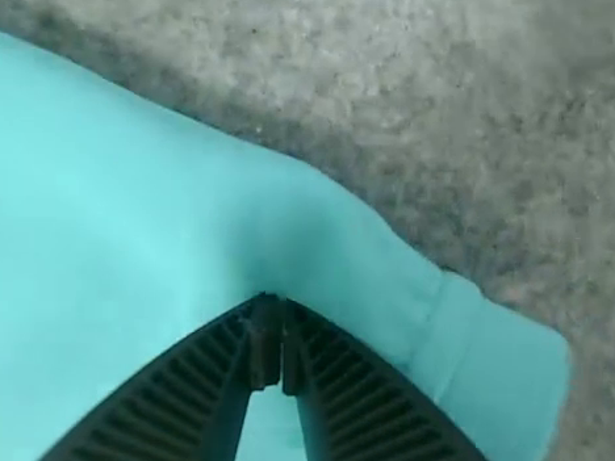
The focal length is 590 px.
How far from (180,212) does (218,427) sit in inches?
1.70

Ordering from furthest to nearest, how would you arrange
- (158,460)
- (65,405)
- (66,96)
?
(65,405), (66,96), (158,460)

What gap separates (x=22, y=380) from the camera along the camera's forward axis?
130mm

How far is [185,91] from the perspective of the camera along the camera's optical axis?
12.2cm

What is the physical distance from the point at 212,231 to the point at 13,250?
0.040m

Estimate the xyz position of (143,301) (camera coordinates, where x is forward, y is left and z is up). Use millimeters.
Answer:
(126, 34, -15)

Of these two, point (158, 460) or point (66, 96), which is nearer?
point (158, 460)

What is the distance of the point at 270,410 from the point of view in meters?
0.131

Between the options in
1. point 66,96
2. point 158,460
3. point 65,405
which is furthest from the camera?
point 65,405

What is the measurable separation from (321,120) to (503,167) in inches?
1.63

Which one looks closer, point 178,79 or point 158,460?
point 158,460

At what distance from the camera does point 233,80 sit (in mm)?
121

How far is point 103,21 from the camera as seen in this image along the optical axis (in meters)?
0.117

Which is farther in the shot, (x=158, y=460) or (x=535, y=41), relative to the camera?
(x=535, y=41)

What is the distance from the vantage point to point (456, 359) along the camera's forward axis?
5.08 inches

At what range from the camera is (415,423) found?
9.3 cm

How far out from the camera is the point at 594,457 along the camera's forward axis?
0.498 ft

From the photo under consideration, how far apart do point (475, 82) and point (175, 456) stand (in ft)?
0.299

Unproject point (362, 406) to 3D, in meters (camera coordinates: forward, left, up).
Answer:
(0.097, -0.009, -0.029)

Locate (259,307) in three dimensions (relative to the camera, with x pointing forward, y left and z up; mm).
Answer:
(122, 10, -16)

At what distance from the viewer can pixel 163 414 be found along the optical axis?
0.310 feet

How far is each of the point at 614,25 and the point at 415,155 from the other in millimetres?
48

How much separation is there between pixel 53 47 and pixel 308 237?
63 millimetres
